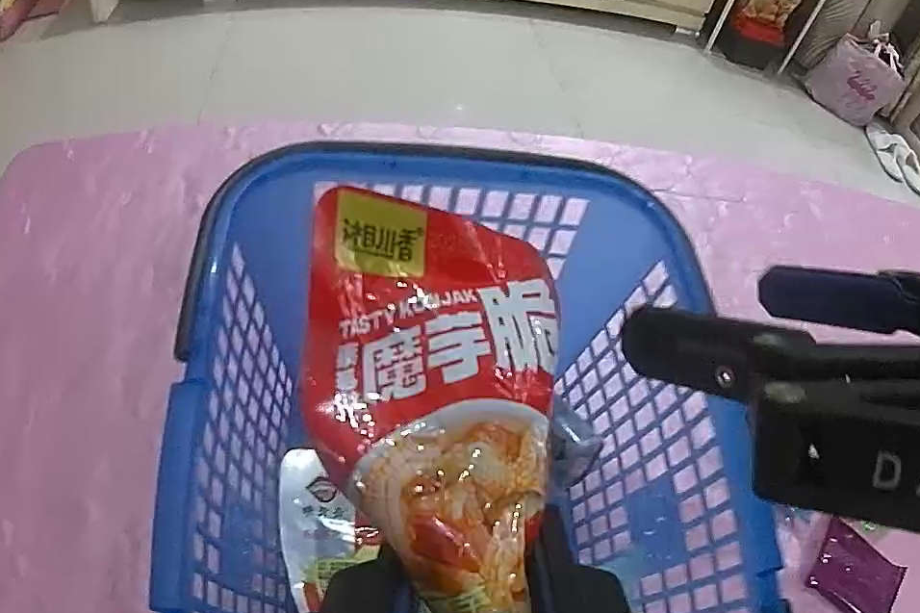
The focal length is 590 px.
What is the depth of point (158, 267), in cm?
30.8
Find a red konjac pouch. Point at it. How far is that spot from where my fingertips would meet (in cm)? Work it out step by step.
Where the fingertips would meet: at (470, 516), depth ≈ 13.1 cm
Red konjac pouch: at (432, 315), depth ≈ 11.1 cm
Ahead = object depth - fingertip depth = 11.1 - 13.1 = -2.0 cm
Right of the fingertips ≈ -0.7 cm
Down from the fingertips ≈ -4.4 cm
Total distance = √(ahead² + right² + down²) = √((-2.0)² + (-0.7)² + (-4.4)²) = 4.9 cm
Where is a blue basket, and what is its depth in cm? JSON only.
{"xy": [667, 489], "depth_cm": 20.7}
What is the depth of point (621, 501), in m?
0.230
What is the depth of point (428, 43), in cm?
120.5
